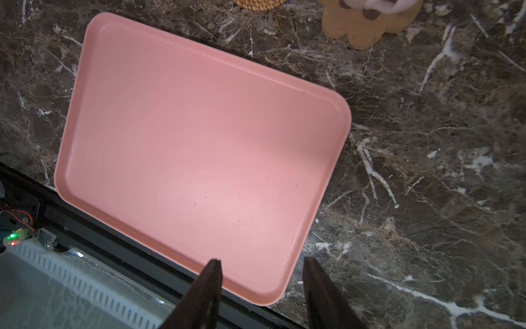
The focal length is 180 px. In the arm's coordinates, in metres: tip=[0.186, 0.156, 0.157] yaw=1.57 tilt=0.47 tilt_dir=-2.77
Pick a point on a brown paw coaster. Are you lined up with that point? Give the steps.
Brown paw coaster: pixel (364, 31)
Where the gripper would land: (282, 201)
Gap right in the image ≈ 0.095 m
Gap up in the image ≈ 0.186 m
Image right, in the arm's axes = (cos(yaw), sin(yaw)) = (cos(1.57), sin(1.57)) = (0.001, 1.000)
Image up, in the arm's axes = (-sin(yaw), cos(yaw)) = (-1.000, 0.001)
Move = gap right · image right + gap up · image up = 0.095 · (0.001, 1.000) + 0.186 · (-1.000, 0.001) = (-0.186, 0.095) m
Goal = tip + move = (0.186, 0.156) + (-0.186, 0.095) = (0.000, 0.251) m
Distance to move = √((-0.186)² + 0.095²) = 0.209 m
Lined up (within 0.02 m)? 0.209 ≥ 0.02, so no
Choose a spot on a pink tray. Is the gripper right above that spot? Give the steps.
Pink tray: pixel (199, 142)
Where the gripper would land: (282, 201)
Gap right in the image ≈ -0.112 m
Gap up in the image ≈ 0.072 m
Image right, in the arm's axes = (cos(yaw), sin(yaw)) = (cos(1.57), sin(1.57)) = (0.001, 1.000)
Image up, in the arm's axes = (-sin(yaw), cos(yaw)) = (-1.000, 0.001)
Move = gap right · image right + gap up · image up = -0.112 · (0.001, 1.000) + 0.072 · (-1.000, 0.001) = (-0.072, -0.112) m
Goal = tip + move = (0.186, 0.156) + (-0.072, -0.112) = (0.114, 0.044) m
Distance to move = √((-0.072)² + (-0.112)²) = 0.133 m
Lined up (within 0.02 m)? 0.133 ≥ 0.02, so no
